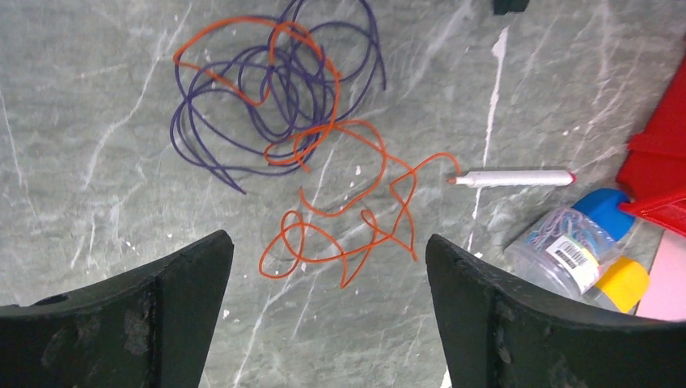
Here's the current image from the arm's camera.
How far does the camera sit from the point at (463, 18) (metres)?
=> Approximately 0.240m
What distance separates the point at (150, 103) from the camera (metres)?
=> Approximately 0.215m
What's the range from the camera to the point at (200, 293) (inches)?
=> Approximately 4.5in
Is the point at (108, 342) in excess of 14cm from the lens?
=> No
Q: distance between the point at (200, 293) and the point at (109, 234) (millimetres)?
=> Approximately 157mm
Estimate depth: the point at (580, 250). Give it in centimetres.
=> Approximately 24.6cm
